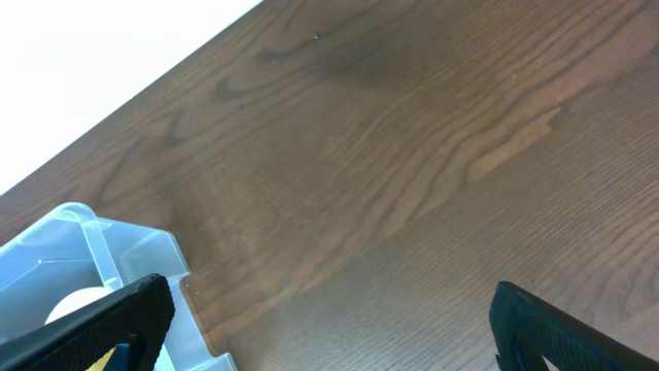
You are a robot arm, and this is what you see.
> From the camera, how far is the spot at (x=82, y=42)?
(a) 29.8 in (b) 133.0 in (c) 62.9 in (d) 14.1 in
(d) 14.1 in
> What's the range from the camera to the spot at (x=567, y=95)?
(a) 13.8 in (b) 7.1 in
(a) 13.8 in
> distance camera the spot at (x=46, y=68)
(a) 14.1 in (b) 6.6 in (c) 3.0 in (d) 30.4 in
(a) 14.1 in
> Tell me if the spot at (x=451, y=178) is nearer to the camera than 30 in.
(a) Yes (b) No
(a) Yes
